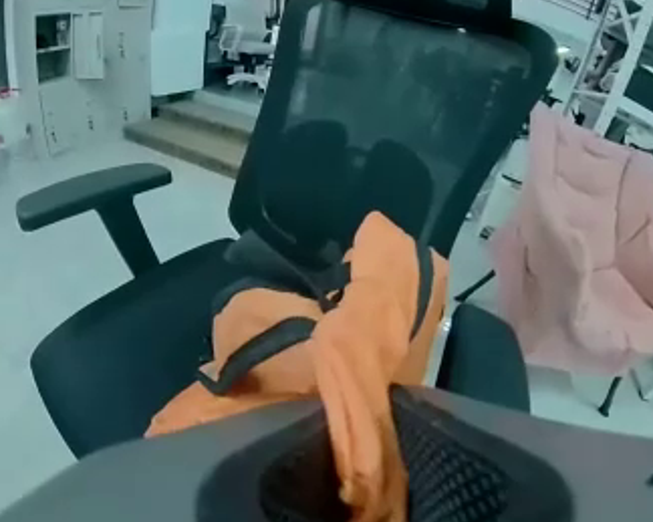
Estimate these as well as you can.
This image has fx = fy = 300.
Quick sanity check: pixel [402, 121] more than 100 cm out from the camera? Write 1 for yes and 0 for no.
0
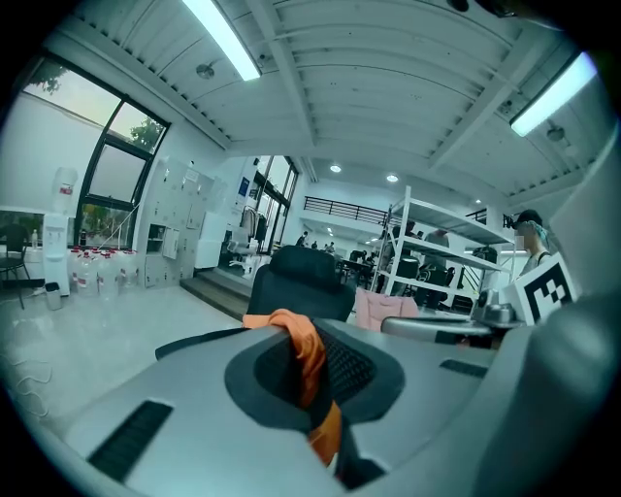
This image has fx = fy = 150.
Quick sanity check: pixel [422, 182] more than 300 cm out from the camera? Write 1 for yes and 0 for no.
1
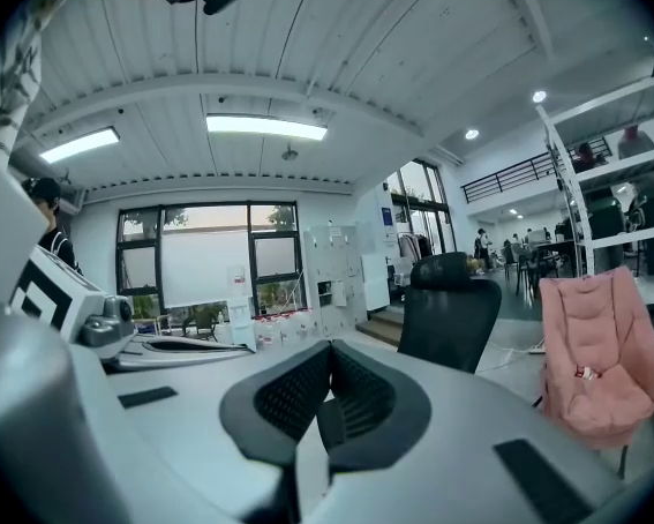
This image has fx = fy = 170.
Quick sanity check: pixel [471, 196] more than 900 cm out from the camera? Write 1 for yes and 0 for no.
0
